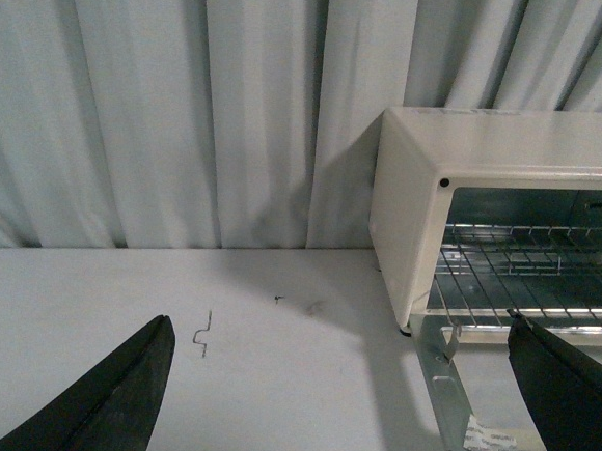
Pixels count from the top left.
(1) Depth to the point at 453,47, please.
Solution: 46.5 centimeters
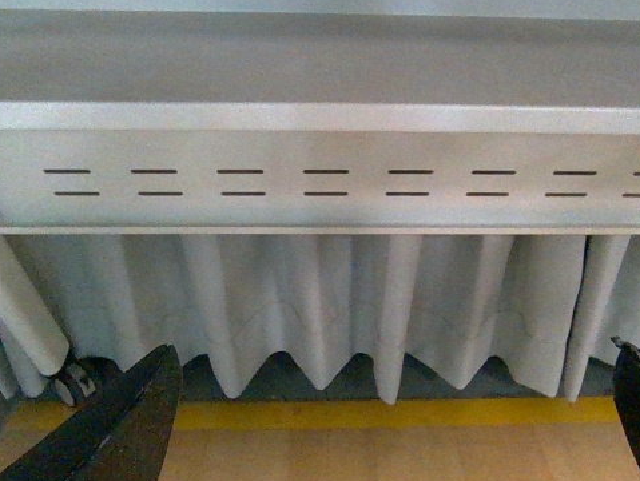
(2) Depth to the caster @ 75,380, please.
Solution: 72.2 centimeters
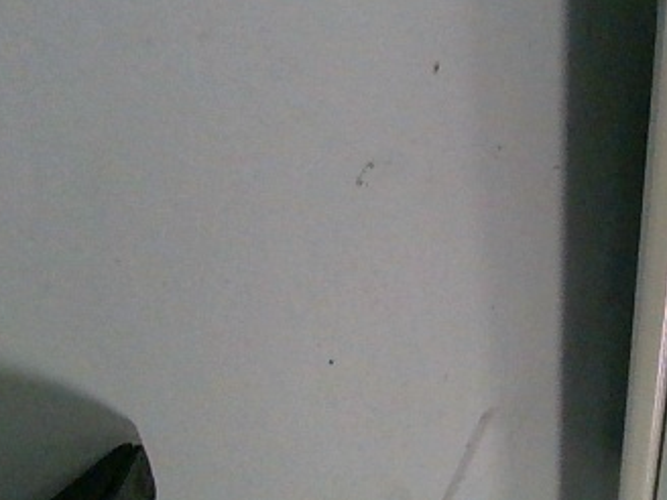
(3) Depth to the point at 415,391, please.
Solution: 14.9 centimeters
